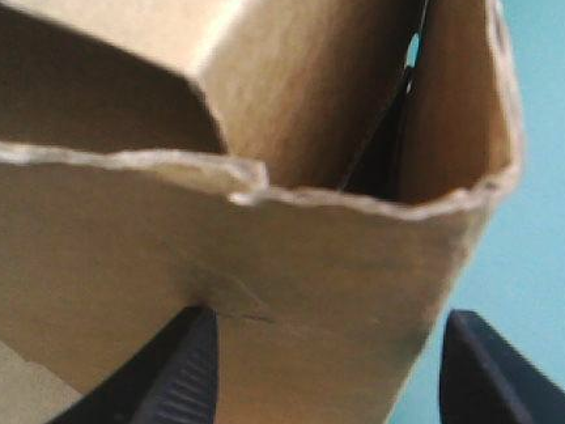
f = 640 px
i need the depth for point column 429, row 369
0.246 metres

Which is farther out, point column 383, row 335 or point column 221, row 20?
Point column 383, row 335

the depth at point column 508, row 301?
0.252 metres

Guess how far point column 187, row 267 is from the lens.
0.107 metres

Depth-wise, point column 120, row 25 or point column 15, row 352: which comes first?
Point column 120, row 25

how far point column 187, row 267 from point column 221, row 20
0.042 metres

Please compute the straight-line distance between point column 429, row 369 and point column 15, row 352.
0.159 metres

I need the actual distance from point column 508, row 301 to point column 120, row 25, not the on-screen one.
0.208 metres

